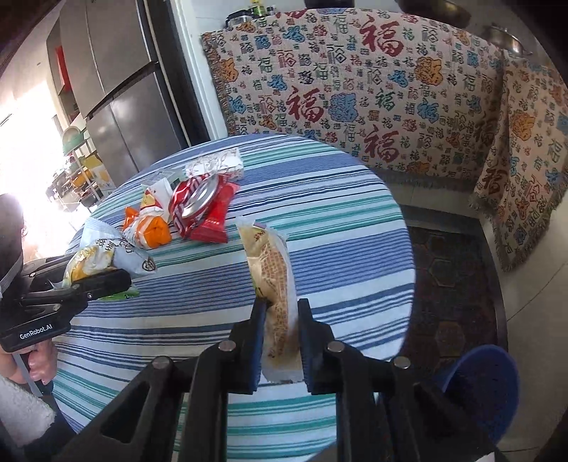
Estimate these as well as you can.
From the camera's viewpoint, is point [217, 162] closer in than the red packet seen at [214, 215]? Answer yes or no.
No

